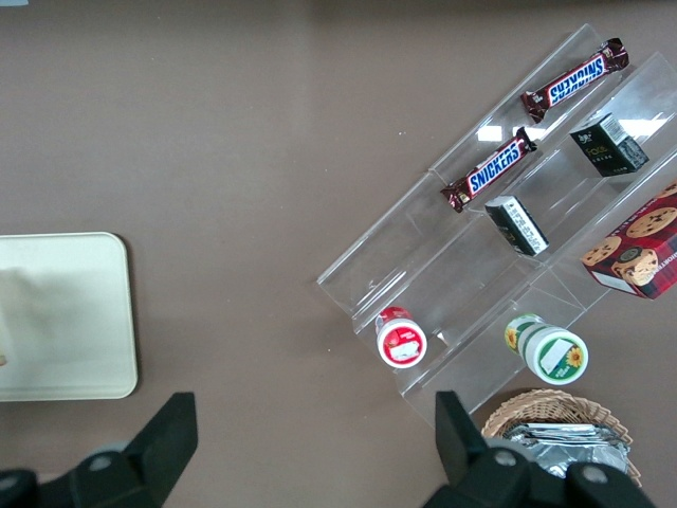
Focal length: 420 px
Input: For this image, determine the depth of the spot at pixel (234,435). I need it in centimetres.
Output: 64.0
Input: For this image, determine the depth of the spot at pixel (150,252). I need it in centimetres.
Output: 61.2
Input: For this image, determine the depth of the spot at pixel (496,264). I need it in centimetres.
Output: 60.7
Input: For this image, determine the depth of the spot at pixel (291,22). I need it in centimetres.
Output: 57.7
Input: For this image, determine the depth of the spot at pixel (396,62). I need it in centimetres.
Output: 58.2
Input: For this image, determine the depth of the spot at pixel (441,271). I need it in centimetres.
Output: 60.6
